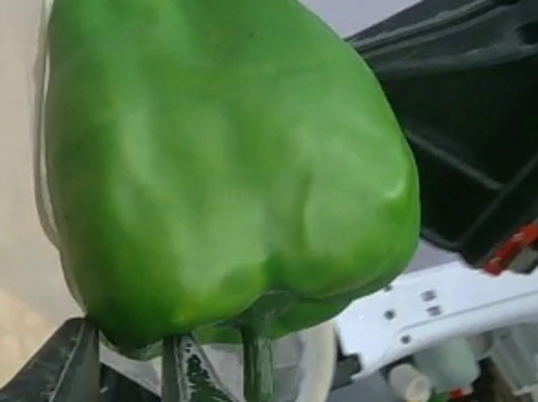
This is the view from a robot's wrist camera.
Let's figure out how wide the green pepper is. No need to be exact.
3in.
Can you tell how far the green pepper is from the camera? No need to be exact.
5in.
